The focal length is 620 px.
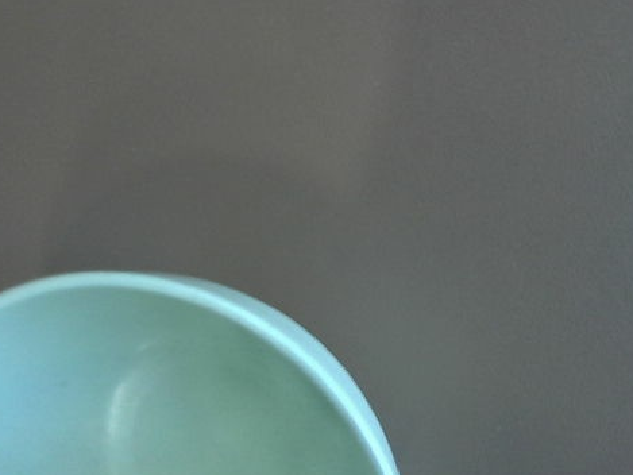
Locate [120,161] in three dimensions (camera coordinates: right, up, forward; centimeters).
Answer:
(-6.3, 2.5, 20.2)

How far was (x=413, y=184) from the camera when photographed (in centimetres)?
17.9

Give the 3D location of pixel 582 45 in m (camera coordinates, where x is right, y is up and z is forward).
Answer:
(0.072, 0.052, 0.163)

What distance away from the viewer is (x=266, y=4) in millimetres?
184

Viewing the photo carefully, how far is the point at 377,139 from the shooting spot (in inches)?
7.10

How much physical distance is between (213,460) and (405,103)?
122 mm

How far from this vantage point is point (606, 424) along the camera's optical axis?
17.3 centimetres

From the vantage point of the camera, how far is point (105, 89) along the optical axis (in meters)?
0.201

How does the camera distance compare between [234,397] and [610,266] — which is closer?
[610,266]

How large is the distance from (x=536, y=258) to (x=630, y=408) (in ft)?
0.160

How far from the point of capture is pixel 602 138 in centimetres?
16.5

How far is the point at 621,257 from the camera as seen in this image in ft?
0.548

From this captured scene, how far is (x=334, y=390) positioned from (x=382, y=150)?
2.82 inches

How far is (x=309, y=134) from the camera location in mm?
185

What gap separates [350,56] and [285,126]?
0.028 meters

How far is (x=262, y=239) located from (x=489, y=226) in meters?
0.068

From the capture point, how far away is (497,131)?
0.171 meters

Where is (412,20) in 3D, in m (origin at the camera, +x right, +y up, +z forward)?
(0.027, 0.062, 0.174)

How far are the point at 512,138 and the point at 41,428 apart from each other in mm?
157

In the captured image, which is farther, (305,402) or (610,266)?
(305,402)

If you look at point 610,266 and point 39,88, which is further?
point 39,88
